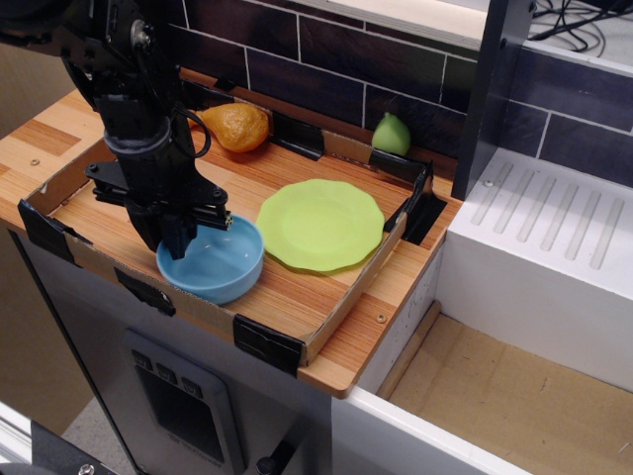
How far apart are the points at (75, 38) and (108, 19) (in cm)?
2.2
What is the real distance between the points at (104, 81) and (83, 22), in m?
0.067
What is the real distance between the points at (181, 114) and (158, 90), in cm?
4.9
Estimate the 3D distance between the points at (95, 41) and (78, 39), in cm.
0.8
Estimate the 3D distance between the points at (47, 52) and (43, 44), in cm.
1.4
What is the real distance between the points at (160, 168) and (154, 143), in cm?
2.1
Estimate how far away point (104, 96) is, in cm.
33.2
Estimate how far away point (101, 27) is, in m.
0.280
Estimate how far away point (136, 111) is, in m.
0.337
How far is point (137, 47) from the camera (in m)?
0.305
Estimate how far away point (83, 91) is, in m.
0.335
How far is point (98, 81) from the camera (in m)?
0.340
